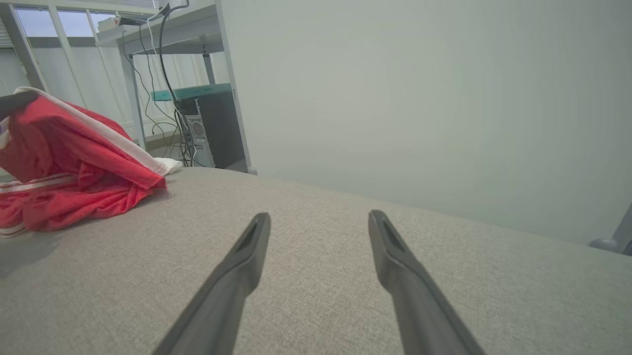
Prompt: Which one's nearer, point <111, 30> or point <468, 180>?
Response: point <468, 180>

Prompt: Tell me how far it is between point <334, 253> and point <277, 52>. [inches]
Response: 23.2

Prompt: Measure how far point <424, 245> and point <311, 145> are from each other. [inches]
Response: 19.8

Prompt: which is nearer, point <424, 245> or point <461, 44>
Response: point <424, 245>

Prompt: Relative to the camera, is point <311, 145> farther off than point <334, 253>? Answer yes or no.
Response: yes

